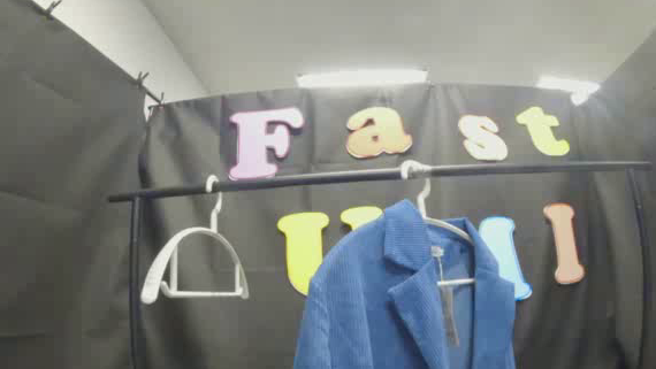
The depth of pixel (459,7) is 87.9 inches.
The camera is separated from the black rail at (387,175) by 21.4 inches.
Between the blue corduroy jacket at (391,368) and pixel (467,133), the one that lies farther from the camera is pixel (467,133).
In the real scene, the black rail at (387,175) and the blue corduroy jacket at (391,368) are separated by 12.1 inches, point to point.
Along the camera's viewing axis, pixel (89,100) is 42.2 inches out.
From the camera, pixel (472,159) is more distant than pixel (382,271) by 33.0 inches.
Pixel (478,310) appears at a camera distance of 19.8 inches.
